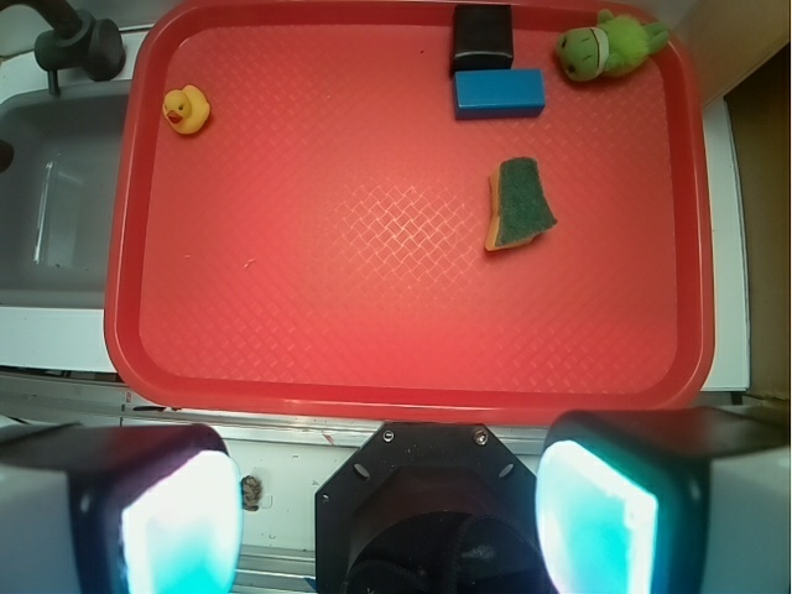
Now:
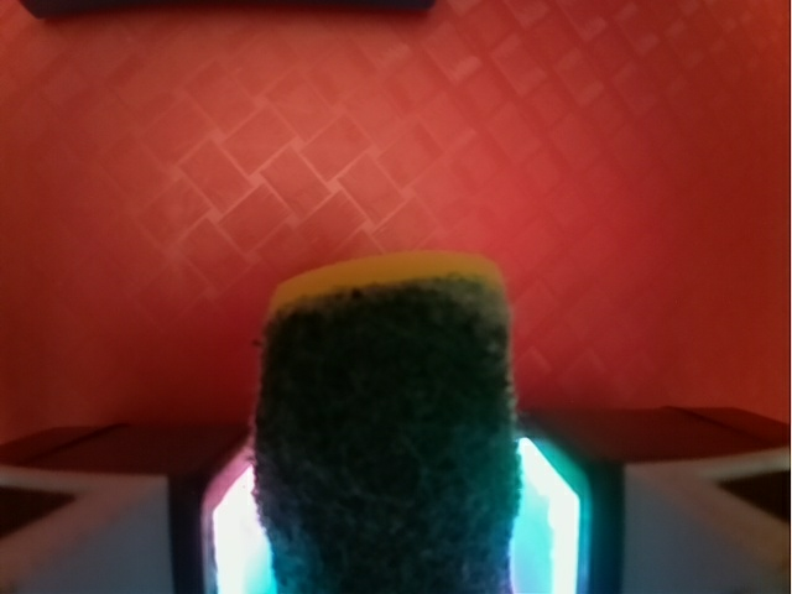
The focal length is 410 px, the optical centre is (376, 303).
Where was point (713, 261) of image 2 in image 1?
[618, 166]
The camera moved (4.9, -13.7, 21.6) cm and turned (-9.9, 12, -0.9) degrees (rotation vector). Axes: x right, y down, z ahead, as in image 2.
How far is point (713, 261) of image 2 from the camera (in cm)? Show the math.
In image 1: (618, 166)
Lens distortion: too large to triangulate
Estimated depth ≈ 7.5 cm
